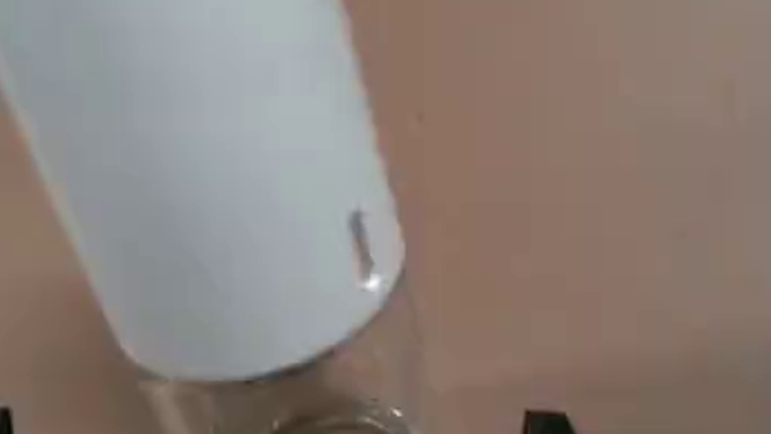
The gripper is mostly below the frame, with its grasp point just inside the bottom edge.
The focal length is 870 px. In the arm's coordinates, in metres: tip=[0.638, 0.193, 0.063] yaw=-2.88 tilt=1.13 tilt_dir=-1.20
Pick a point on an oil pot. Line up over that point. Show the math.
Oil pot: at (208, 85)
Where the gripper would land: (274, 423)
Offset right in the picture ≈ 0.007 m, after correcting for the viewing angle (in raw pixels, the point is left of the landing spot)
Offset up in the picture ≈ 0.008 m
Picture right, in the arm's axes = (cos(yaw), sin(yaw)) = (cos(-2.88), sin(-2.88)) = (-0.966, -0.259)
Picture up, in the arm's axes = (-sin(yaw), cos(yaw)) = (0.259, -0.966)
Move = offset right · picture right + offset up · picture up = 0.007 · (-0.966, -0.259) + 0.008 · (0.259, -0.966) = (-0.005, -0.010) m
Target = tip + move = (0.638, 0.193) + (-0.005, -0.010) = (0.633, 0.183) m
Distance to move = √((-0.005)² + (-0.010)²) = 0.011 m
Lined up before the move (within 0.02 m)? 0.011 < 0.02, so yes
